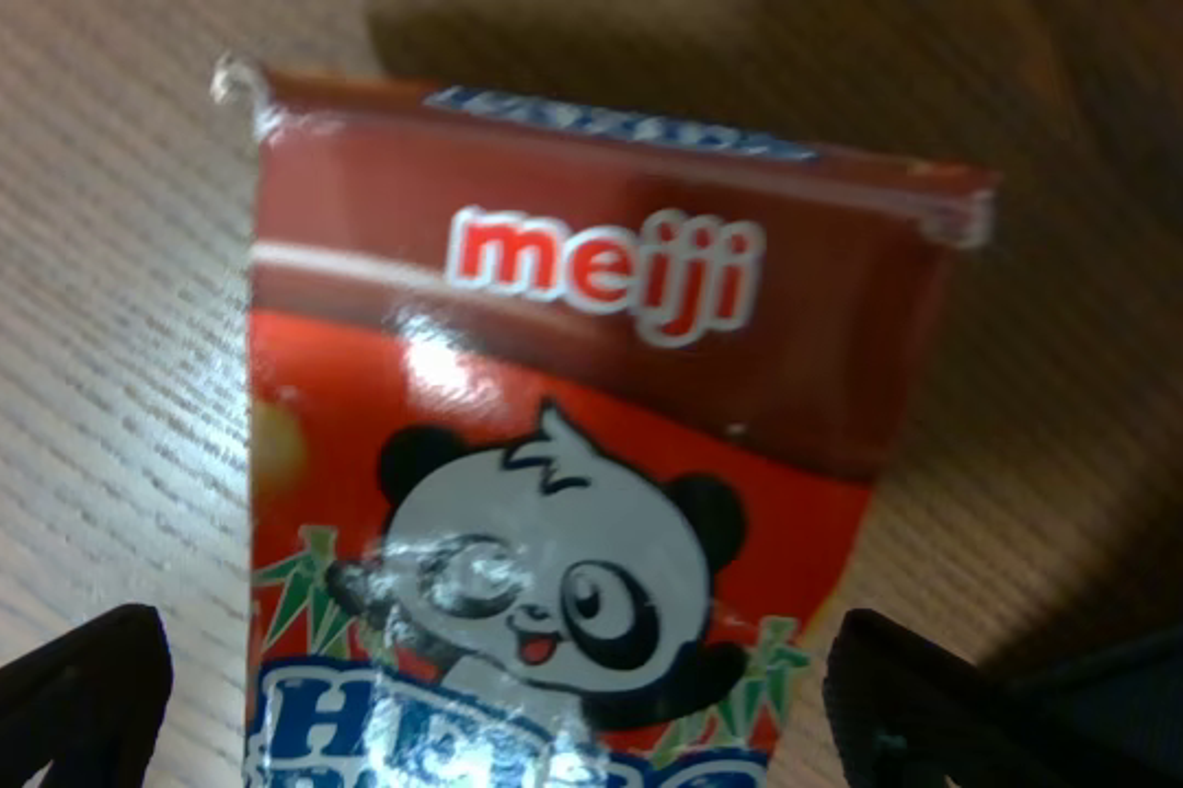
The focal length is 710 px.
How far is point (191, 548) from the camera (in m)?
0.120
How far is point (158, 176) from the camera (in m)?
0.102
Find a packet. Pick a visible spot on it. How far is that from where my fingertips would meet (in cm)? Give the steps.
Where the fingertips would meet: at (483, 646), depth ≈ 9.5 cm
Packet: at (596, 303), depth ≈ 5.7 cm
Ahead = object depth − fingertip depth = 5.7 − 9.5 = -3.8 cm
Right of the fingertips ≈ 0.9 cm
Down from the fingertips ≈ -4.1 cm
Distance = √(ahead² + right² + down²) = √((-3.8)² + 0.9² + (-4.1)²) = 5.7 cm
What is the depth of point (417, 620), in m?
0.067
